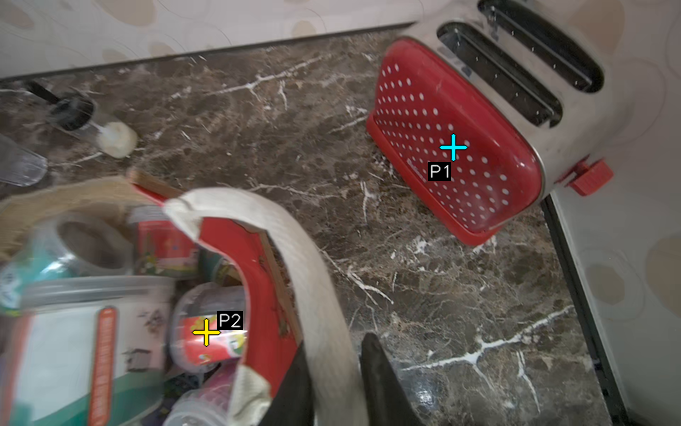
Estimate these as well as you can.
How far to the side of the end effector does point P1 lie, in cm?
Just about 12.9 cm to the right.

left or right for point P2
Left, I think.

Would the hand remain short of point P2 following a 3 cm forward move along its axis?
yes

